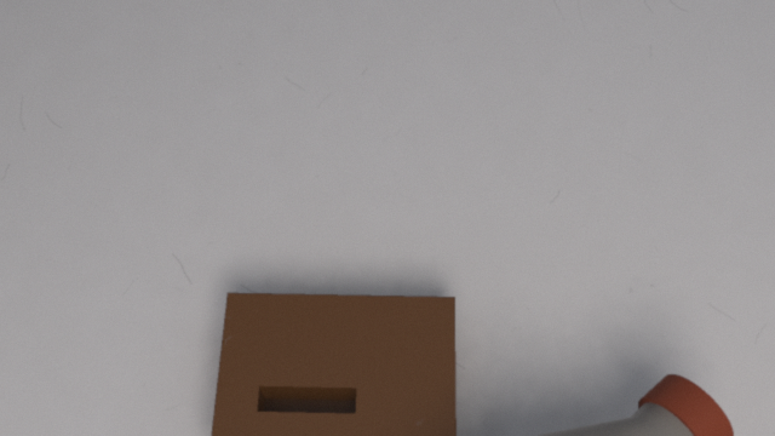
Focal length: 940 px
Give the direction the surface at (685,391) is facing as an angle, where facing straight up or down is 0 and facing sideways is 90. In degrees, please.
24°
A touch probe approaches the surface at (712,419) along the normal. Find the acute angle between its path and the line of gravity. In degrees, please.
24°
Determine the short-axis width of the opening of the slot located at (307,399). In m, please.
0.010 m
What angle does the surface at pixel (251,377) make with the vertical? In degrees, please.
90°
